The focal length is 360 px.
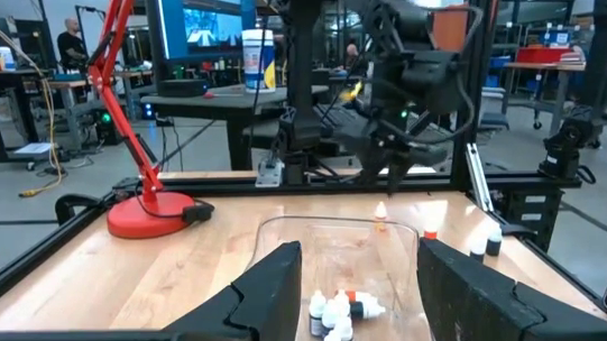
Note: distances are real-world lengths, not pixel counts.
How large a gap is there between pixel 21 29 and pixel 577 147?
466.1cm

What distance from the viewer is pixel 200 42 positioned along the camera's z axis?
1.279 metres

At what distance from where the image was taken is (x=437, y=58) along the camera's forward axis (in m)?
0.448

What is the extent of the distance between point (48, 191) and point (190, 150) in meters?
1.158

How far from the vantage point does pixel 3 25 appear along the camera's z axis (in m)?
3.649

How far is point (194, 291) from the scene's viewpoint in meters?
0.454

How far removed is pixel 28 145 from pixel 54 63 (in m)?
0.872

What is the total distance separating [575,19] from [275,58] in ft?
16.345

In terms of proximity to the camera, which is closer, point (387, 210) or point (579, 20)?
point (387, 210)

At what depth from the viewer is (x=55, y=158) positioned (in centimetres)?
353.8

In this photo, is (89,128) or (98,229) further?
(89,128)

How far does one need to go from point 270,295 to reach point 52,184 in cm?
378.9

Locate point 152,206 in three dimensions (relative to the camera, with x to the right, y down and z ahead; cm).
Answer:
(-25.7, 6.3, 62.9)

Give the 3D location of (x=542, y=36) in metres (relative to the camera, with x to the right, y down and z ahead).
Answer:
(2.943, -1.652, 4.350)

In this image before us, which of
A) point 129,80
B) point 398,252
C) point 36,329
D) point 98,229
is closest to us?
point 36,329

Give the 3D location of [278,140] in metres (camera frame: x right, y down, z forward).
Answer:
(-0.050, -0.061, 0.764)

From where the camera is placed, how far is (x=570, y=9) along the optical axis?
449.6 centimetres

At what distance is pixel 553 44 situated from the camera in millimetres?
4109

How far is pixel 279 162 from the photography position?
0.835 metres

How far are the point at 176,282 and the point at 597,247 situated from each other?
2.457 meters

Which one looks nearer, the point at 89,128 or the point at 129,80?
the point at 89,128

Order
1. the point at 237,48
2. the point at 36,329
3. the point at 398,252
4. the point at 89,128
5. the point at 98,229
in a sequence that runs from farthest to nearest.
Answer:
1. the point at 89,128
2. the point at 237,48
3. the point at 98,229
4. the point at 398,252
5. the point at 36,329

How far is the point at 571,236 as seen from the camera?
2132 millimetres
